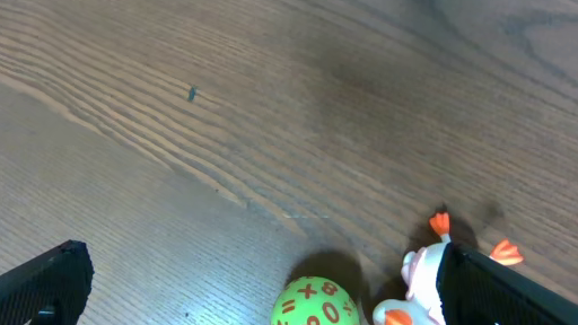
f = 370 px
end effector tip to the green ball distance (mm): 184
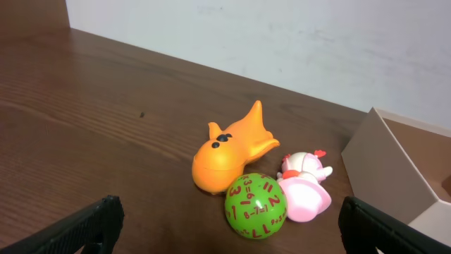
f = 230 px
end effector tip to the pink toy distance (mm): 183
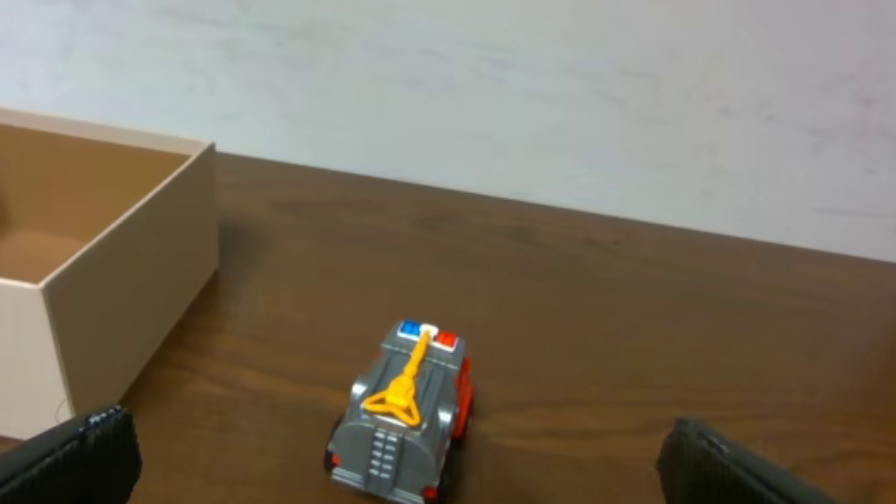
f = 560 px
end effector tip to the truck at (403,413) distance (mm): 145
